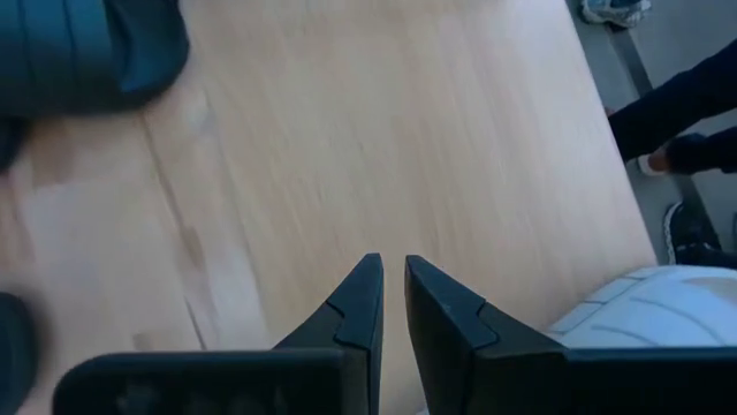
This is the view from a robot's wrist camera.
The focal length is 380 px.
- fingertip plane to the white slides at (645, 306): 37 mm.
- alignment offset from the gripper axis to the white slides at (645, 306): 107 mm right; 39 mm down.
